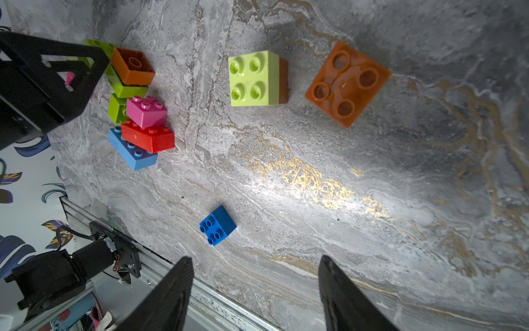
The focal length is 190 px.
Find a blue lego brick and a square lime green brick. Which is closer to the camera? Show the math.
Blue lego brick: pixel (140, 159), depth ≈ 24.5 cm
Square lime green brick: pixel (254, 69), depth ≈ 12.3 cm
Comparison: 12.3 < 24.5
Answer: square lime green brick
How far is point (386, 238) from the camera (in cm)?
14.5
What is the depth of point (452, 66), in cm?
10.6
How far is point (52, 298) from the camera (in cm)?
31.1
